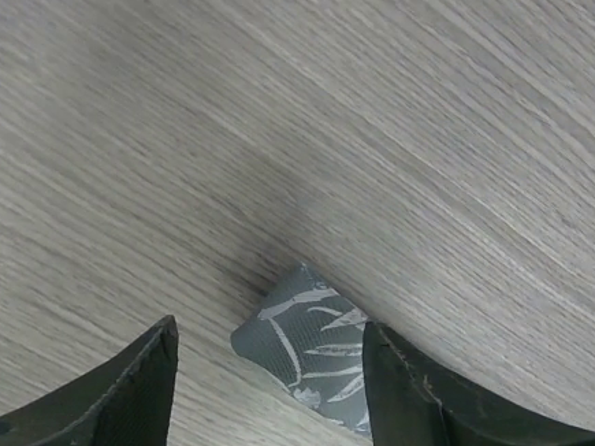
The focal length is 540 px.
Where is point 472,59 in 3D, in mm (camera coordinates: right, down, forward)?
(61, -57, 193)

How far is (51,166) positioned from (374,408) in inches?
4.87

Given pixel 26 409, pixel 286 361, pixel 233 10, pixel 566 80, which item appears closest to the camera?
pixel 26 409

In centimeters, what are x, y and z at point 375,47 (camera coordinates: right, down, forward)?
(2.6, -5.9, 18.7)

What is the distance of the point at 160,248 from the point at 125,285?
0.017m

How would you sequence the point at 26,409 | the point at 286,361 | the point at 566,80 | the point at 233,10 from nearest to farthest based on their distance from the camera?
the point at 26,409, the point at 286,361, the point at 233,10, the point at 566,80

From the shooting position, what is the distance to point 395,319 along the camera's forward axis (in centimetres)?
20.0

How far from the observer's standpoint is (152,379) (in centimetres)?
11.2

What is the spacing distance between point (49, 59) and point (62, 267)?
6.6 centimetres

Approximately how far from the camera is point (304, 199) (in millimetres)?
188

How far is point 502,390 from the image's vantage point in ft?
0.696

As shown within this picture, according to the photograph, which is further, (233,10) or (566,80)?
(566,80)

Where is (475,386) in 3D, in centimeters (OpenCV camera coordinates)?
(3.2, 2.9, 9.4)

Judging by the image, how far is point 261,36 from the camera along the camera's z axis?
0.588 feet

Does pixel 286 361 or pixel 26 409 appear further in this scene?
pixel 286 361

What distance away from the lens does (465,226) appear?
0.658 feet

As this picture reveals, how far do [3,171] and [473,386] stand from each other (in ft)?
0.499

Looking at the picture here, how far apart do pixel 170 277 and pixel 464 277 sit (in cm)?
10.8

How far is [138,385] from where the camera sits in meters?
0.101

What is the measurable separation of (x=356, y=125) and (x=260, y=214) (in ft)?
0.147

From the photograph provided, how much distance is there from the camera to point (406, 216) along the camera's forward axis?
196mm

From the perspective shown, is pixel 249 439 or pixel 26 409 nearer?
pixel 26 409

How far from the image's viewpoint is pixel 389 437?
0.113m
